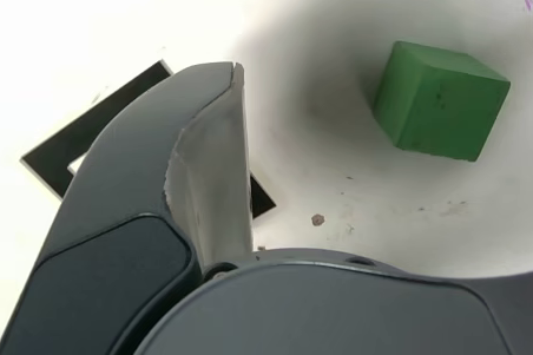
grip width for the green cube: 55 mm
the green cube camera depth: 196 mm
